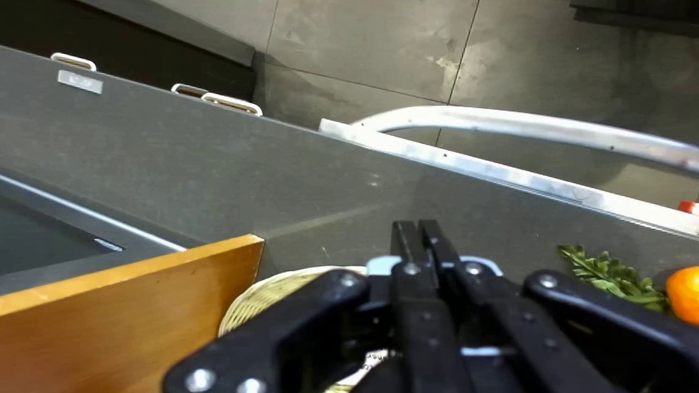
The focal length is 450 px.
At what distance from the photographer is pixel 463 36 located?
1266 mm

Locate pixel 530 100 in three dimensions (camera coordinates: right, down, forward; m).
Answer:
(0.480, -0.254, 1.208)

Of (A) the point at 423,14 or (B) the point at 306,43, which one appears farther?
(B) the point at 306,43

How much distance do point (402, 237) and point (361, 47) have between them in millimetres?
1323

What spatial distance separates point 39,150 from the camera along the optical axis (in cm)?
58.5

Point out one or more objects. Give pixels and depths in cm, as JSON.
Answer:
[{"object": "basket", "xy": [264, 289], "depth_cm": 42.5}, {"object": "wooden side panel", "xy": [148, 327], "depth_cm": 33.5}]

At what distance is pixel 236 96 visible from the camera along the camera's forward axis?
57.40 inches

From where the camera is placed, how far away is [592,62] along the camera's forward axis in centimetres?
114.7

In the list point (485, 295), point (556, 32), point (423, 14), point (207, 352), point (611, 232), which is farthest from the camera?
point (423, 14)

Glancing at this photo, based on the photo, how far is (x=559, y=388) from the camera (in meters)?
0.076

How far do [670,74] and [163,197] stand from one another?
1.162 meters

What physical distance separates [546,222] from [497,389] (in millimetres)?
314

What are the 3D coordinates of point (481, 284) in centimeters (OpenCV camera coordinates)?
(3.5, 2.4, 12.1)

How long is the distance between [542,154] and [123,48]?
103.7 centimetres

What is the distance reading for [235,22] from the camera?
155.3 cm

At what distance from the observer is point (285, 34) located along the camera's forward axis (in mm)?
1487

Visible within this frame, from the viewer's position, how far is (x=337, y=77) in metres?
1.430

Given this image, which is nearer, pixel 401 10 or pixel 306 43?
pixel 401 10
